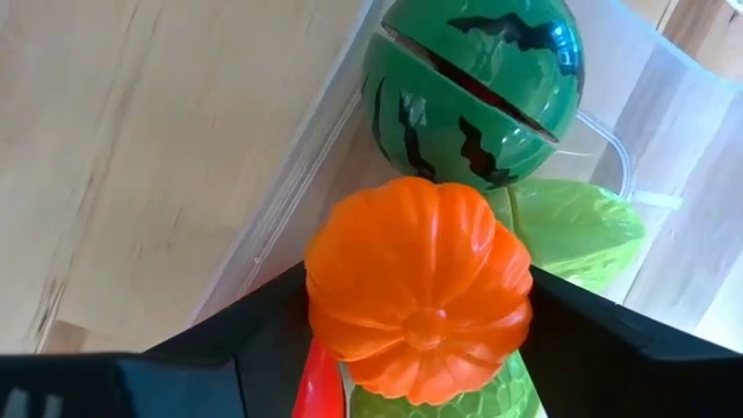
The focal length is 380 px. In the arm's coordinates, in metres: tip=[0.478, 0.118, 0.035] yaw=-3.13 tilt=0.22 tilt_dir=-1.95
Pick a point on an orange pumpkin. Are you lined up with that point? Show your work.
Orange pumpkin: pixel (418, 292)
Going straight down, the gripper lands at: (414, 275)
Error right in the image ≈ -0.006 m
Error up in the image ≈ 0.007 m, after correcting for the viewing angle (in raw pixels, the point is below the landing spot)
Image right, in the arm's axes = (cos(yaw), sin(yaw)) = (cos(-3.13), sin(-3.13)) = (-1.000, -0.012)
Image up, in the arm's axes = (-sin(yaw), cos(yaw)) = (0.012, -1.000)
Move = error right × image right + error up × image up = -0.006 × (-1.000, -0.012) + 0.007 × (0.012, -1.000) = (0.006, -0.007) m
New position = tip + move = (0.478, 0.118) + (0.006, -0.007) = (0.484, 0.111) m
Distance to move = √(0.006² + (-0.007)²) = 0.009 m
Lined up (within 0.02 m)? 0.009 < 0.02, so yes
